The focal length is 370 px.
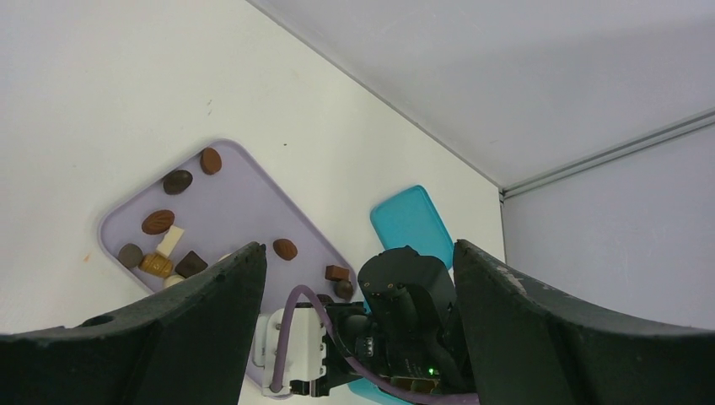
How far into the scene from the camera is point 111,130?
42.2cm

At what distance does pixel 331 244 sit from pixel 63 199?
1.120ft

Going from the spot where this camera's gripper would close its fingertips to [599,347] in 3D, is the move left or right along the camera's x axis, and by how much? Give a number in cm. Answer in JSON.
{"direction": "right", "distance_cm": 4.0}

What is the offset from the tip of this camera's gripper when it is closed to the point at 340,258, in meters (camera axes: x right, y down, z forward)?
(-0.034, 0.068, 0.427)

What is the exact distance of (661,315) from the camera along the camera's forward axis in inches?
28.33

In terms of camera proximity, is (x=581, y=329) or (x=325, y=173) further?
(x=325, y=173)

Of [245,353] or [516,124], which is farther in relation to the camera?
[516,124]

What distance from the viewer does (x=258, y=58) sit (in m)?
0.609

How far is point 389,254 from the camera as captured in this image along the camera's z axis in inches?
12.17

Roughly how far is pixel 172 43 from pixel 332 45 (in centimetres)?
31.4

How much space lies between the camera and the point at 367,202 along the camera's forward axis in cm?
66.9

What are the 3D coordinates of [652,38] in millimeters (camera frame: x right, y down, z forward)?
(520, -298, 649)

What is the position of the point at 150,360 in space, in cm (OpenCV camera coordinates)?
(-3.9, 2.9, 6.7)

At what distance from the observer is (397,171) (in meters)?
0.758

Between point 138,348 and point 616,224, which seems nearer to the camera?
point 138,348

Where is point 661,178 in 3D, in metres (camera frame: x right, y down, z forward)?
(0.670, -0.057, 0.810)

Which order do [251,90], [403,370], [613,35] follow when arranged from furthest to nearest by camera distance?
[613,35] → [251,90] → [403,370]

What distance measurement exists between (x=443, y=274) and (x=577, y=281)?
2.432 ft

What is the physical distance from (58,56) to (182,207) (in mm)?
216

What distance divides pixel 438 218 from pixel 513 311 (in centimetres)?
70.2

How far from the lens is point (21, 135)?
366 millimetres

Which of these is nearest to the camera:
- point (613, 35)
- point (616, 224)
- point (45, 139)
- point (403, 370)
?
point (403, 370)

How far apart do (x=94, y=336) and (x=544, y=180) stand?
1.107m

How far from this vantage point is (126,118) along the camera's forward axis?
1.437 ft

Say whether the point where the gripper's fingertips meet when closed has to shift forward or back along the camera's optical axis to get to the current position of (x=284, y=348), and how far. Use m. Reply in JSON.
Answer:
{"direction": "forward", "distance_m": 0.124}

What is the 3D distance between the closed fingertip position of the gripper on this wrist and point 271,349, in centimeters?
18.0

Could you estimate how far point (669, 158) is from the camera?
2.665 feet
